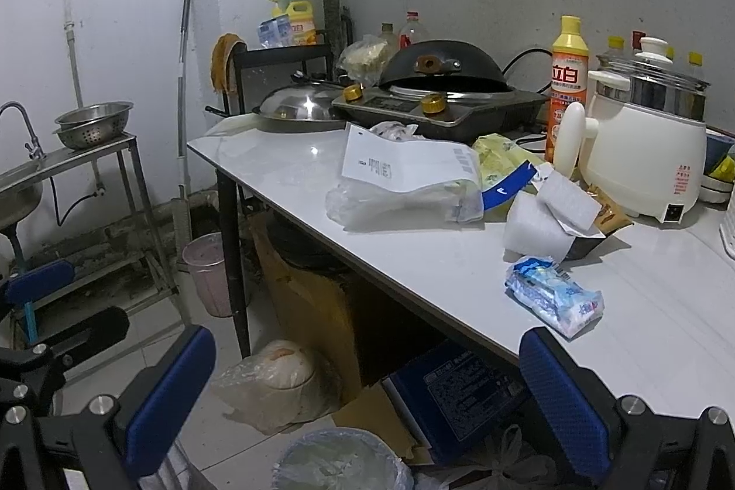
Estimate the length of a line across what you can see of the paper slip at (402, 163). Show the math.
True size ≈ 13.7 cm
Endpoints: (345, 153), (478, 177)
Size in pixels = √((478 − 345)² + (177 − 153)²) = 135 px
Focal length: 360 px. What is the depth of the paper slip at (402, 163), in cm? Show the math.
Distance from the camera = focal length × true size ÷ size in pixels = 360 × 13.7 ÷ 135 = 36.5 cm
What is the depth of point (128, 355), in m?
1.06
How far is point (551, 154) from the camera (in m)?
0.45
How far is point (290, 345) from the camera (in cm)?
87.9
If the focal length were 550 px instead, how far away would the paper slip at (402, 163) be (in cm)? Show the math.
Distance from the camera = focal length × true size ÷ size in pixels = 550 × 13.7 ÷ 135 = 55.8 cm
